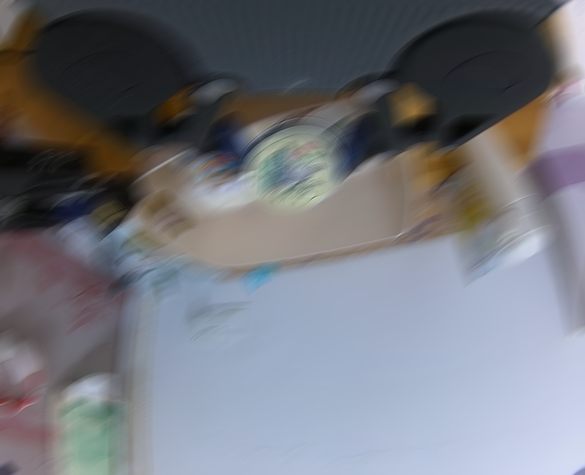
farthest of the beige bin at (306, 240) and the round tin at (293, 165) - The beige bin
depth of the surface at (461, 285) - 0.481 m
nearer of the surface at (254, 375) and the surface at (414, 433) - The surface at (414, 433)
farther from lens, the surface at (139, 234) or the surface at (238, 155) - The surface at (139, 234)
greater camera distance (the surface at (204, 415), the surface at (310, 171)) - The surface at (204, 415)
